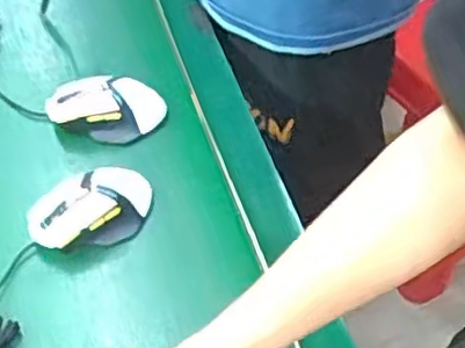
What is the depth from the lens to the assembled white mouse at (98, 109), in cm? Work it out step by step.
Edge pixels: (44, 109), (167, 109)
Real span across the view ~ 13.1 cm
Span in the image = 167 - 44 = 123 px
Focal length ~ 730 px
Depth = focal length * real span / span in the image = 730 * 13.1 / 123 = 77.7 cm
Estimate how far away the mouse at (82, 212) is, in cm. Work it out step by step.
Edge pixels: (27, 212), (153, 203)
Real span across the view ~ 12.2 cm
Span in the image = sqrt((153 - 27)**2 + (212 - 203)**2) = 126 px
Depth = focal length * real span / span in the image = 730 * 12.2 / 126 = 70.7 cm
